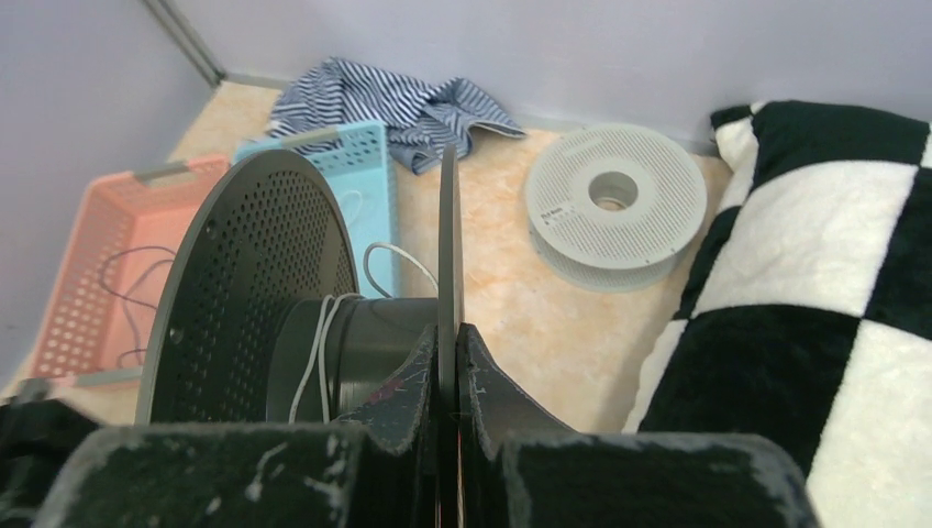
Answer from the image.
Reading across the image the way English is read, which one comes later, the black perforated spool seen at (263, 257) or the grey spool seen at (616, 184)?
The grey spool

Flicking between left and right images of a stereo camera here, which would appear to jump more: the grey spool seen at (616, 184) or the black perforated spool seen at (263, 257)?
The black perforated spool

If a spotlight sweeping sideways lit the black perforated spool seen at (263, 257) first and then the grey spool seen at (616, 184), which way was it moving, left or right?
Right

